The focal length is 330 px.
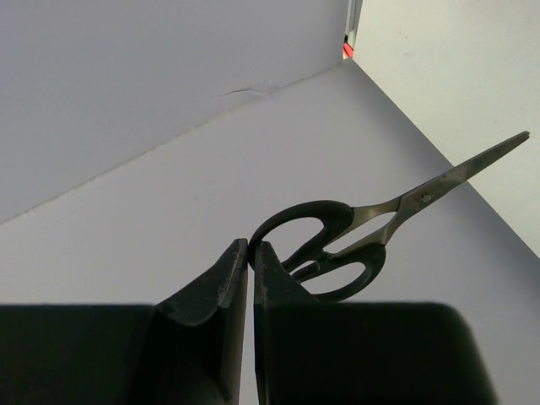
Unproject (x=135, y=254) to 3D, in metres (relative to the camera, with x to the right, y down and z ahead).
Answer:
(-0.162, 0.057, 0.404)

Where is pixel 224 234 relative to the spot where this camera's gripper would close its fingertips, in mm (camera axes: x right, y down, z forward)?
(-46, 16, 258)

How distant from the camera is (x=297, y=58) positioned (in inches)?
18.48

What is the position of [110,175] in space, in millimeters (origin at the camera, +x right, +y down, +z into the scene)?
(-216, -45, 454)

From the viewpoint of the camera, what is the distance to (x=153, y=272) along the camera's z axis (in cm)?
39.4

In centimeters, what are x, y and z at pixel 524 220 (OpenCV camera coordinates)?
(26.0, 1.3, 32.9)

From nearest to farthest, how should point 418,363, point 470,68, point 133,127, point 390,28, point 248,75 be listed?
1. point 418,363
2. point 470,68
3. point 390,28
4. point 133,127
5. point 248,75

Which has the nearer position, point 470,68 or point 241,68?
point 470,68

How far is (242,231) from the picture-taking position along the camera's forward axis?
0.408m

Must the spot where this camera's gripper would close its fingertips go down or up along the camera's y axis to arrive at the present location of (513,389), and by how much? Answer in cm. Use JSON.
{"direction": "down", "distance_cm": 16.0}

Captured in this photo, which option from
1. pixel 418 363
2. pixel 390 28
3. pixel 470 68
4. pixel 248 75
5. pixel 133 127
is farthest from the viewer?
pixel 248 75

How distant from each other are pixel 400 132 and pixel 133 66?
342 mm

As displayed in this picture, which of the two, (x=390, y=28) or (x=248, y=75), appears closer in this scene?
(x=390, y=28)

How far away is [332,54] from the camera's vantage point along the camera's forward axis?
1.625 ft

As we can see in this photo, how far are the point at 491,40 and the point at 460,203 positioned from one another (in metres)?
0.190

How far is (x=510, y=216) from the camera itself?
1.123 ft

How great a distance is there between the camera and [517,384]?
1.050 ft

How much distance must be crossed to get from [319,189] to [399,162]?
114mm

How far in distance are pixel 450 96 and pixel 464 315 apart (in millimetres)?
233

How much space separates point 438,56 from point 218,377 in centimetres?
37.8

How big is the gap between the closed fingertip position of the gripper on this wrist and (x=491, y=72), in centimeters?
28.3

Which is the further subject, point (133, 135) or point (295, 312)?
point (133, 135)

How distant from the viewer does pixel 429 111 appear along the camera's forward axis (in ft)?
1.256

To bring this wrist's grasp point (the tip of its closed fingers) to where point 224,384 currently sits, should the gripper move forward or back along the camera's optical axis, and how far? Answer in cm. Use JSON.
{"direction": "back", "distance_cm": 7.9}

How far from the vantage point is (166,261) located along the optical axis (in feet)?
1.305

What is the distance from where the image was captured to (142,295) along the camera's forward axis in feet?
1.255

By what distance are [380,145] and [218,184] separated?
0.225m
